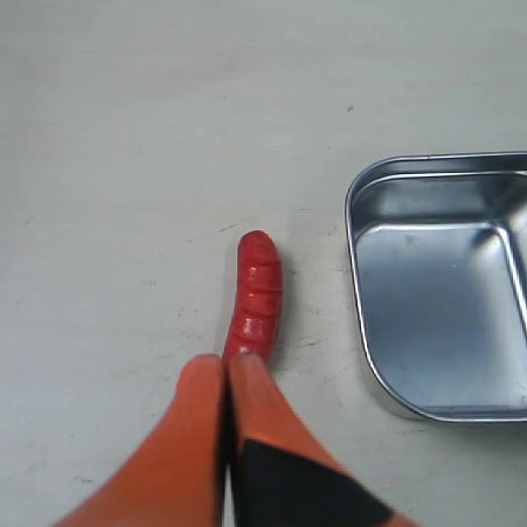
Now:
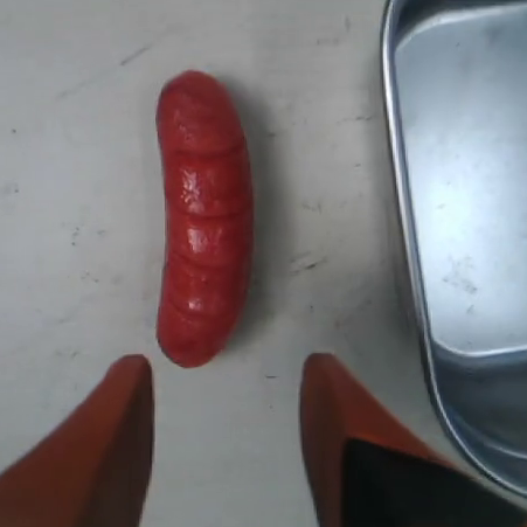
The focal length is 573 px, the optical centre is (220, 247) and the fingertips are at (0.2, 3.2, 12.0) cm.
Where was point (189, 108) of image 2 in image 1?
[256, 241]
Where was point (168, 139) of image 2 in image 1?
[243, 254]
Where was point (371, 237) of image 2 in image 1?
[345, 333]
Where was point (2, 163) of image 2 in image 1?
[149, 269]
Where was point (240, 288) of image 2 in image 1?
[272, 334]
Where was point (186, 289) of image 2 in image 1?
[244, 324]
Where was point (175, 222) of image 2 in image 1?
[242, 293]
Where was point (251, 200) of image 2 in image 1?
[281, 296]
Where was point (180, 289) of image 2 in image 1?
[240, 325]
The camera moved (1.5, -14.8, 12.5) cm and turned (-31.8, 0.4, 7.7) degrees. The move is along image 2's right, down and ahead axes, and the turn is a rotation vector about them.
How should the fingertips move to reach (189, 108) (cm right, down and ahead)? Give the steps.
Same point in image 1: (256, 241)
Lens distortion: small
Corrected for the turn = (256, 241) rotated by (31.8, -0.4, -7.7) degrees = (232, -121)
Parallax in y = -121 - 108 = -229 px
Pixels from centre = -121 - 247 = -368 px
Depth = (focal length · move down - pixels from centre · move ahead) / parallax = (573 · (-14.8) - (-368) · 12.5) / (-229) = (-8480.4 - (-4600)) / (-229) = -3880.4 / (-229) = 16.9 cm
Right of the camera = (x - centre x) · depth / focal length = (189 - 220) · 16.9 / 573 = -0.9 cm
Down from the camera = (y - centre y) · depth / focal length = (108 - 247) · 16.9 / 573 = -4.1 cm
From the fingertips = (right, down, depth) - fingertips = (-0.9, -4.1, 16.9) - (0.2, 3.2, 12.0) = (-1.1, -7.3, 4.9) cm
Would closing now pinch that exact spot? no
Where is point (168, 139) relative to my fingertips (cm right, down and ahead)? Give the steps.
Same point in image 1: (243, 254)
Lens distortion: small
Corrected for the turn = (243, 254) rotated by (31.8, -0.4, -7.7) degrees = (219, -101)
Parallax in y = -101 - 139 = -240 px
Pixels from centre = -101 - 247 = -348 px
Depth = (focal length · move down - pixels from centre · move ahead) / parallax = (573 · (-14.8) - (-348) · 12.5) / (-240) = (-8480.4 - (-4350)) / (-240) = -4130.4 / (-240) = 17.2 cm
Right of the camera = (x - centre x) · depth / focal length = (168 - 220) · 17.2 / 573 = -1.6 cm
Down from the camera = (y - centre y) · depth / focal length = (139 - 247) · 17.2 / 573 = -3.2 cm
From the fingertips = (right, down, depth) - fingertips = (-1.6, -3.2, 17.2) - (0.2, 3.2, 12.0) = (-1.8, -6.4, 5.2) cm
Would closing now pinch that exact spot? no
